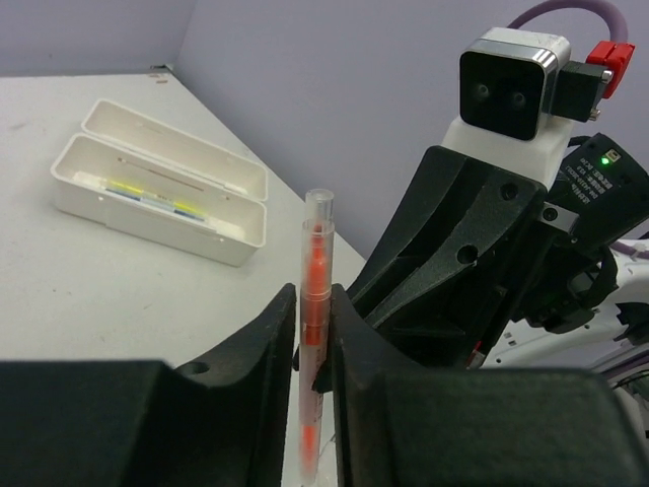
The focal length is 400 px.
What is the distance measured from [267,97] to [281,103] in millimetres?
37

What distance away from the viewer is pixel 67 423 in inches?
1.21

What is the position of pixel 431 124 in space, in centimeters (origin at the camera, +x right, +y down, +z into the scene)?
(17.2, -20.9, 67.5)

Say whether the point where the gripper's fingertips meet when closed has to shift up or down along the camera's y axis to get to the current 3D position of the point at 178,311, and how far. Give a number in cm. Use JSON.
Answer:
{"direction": "down", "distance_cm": 5.7}

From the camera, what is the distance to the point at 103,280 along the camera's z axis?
464mm

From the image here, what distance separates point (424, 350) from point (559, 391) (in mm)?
157

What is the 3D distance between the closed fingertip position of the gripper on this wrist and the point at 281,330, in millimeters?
48

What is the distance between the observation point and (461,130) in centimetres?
19.9

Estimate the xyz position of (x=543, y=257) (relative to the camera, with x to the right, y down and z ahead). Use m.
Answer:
(0.099, 0.005, 0.184)

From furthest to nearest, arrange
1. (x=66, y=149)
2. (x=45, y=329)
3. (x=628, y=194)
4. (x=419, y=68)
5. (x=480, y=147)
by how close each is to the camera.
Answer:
(x=419, y=68) → (x=66, y=149) → (x=45, y=329) → (x=628, y=194) → (x=480, y=147)

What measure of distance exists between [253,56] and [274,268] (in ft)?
1.49

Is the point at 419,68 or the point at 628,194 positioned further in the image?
the point at 419,68

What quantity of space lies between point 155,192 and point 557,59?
545mm

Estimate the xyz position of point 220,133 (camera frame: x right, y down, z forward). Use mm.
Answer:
(-222, -227, 792)

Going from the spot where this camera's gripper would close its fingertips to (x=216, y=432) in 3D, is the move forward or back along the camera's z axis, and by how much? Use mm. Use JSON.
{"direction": "back", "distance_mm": 97}

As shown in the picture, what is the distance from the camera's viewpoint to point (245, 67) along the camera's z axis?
2.657 feet

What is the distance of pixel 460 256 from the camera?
0.17m

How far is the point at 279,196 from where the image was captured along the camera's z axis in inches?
29.94

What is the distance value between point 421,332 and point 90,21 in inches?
31.31

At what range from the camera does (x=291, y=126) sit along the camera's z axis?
2.639 feet

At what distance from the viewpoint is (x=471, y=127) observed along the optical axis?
0.646 ft

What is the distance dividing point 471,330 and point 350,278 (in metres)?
0.53

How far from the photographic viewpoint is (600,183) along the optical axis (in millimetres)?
221

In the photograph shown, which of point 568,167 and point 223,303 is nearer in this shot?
point 568,167

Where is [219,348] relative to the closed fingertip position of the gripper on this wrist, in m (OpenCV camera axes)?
(-0.017, -0.002, -0.060)

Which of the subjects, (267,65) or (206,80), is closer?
(267,65)

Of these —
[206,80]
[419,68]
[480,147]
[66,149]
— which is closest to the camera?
[480,147]
